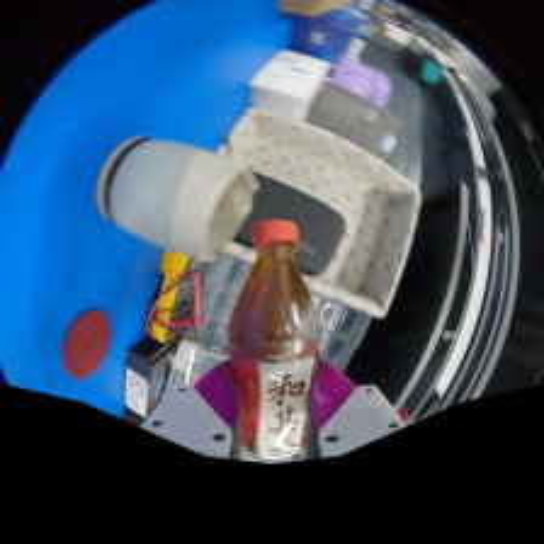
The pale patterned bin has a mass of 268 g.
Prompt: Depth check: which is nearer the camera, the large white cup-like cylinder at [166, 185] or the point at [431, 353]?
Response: The large white cup-like cylinder at [166, 185].

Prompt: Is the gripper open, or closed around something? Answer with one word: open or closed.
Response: Closed

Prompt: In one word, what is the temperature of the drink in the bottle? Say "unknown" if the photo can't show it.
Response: Unknown

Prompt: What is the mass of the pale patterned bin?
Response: The bin's mass is 268 g.

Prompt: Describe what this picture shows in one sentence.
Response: A gripper holds a red-capped bottle of brown liquid near a pale cup-like cylinder, a light patterned bin and a blue surface.

